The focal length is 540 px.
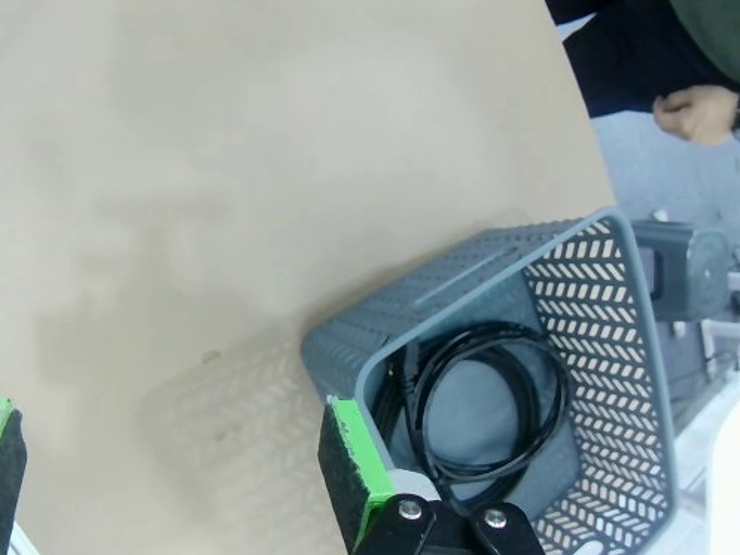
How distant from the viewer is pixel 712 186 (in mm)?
1889

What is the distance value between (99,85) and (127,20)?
1.99 inches

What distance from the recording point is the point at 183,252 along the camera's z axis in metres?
0.337

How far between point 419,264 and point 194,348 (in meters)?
0.176

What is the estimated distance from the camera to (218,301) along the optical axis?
34.7 cm

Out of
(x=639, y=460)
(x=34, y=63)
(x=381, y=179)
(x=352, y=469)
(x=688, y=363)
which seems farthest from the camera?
(x=688, y=363)

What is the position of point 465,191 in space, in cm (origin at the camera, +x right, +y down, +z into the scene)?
(7.6, -6.8, 41.8)

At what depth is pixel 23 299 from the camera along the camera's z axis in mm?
296

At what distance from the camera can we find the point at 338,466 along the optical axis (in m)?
0.114

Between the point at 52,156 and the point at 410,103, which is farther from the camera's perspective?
the point at 410,103

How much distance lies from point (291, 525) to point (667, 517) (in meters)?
0.330

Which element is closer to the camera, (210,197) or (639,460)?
(210,197)

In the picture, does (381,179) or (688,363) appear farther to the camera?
(688,363)

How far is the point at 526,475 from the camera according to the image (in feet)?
1.576

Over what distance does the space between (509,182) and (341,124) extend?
15.2 centimetres

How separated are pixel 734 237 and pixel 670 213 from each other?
530 mm

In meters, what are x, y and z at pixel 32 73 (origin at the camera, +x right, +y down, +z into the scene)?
(-0.221, -0.134, 0.288)

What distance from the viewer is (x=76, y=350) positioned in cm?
31.2

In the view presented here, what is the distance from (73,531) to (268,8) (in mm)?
401

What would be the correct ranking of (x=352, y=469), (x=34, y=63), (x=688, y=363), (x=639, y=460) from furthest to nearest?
(x=688, y=363), (x=639, y=460), (x=34, y=63), (x=352, y=469)

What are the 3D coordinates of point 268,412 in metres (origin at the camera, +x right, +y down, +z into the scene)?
(-0.070, 0.095, 0.365)

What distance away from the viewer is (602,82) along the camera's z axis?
0.726 m

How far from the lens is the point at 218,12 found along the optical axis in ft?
1.096
